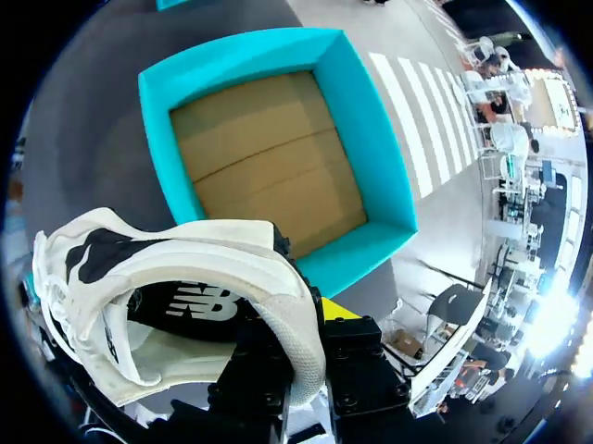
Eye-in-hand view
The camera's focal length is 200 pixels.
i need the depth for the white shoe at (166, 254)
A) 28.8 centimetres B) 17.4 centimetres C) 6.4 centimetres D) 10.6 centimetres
C) 6.4 centimetres
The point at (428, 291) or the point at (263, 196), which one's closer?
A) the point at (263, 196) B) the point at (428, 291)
A) the point at (263, 196)
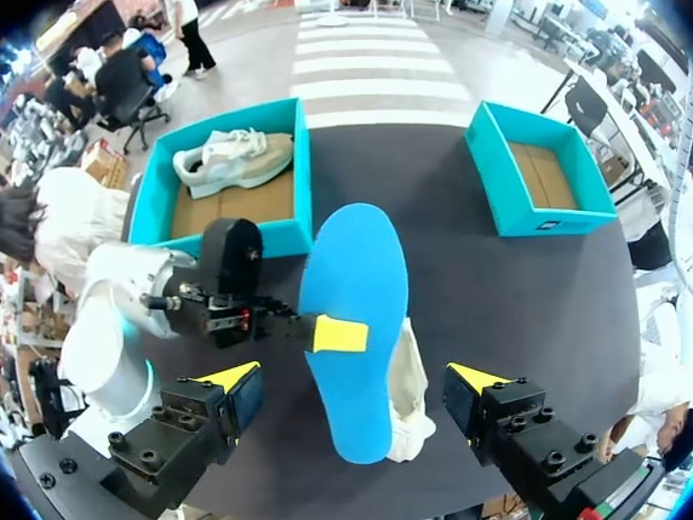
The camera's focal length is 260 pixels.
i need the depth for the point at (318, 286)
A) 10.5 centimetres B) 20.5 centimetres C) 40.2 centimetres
B) 20.5 centimetres
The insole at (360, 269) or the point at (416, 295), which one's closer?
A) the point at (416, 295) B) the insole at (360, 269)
B) the insole at (360, 269)
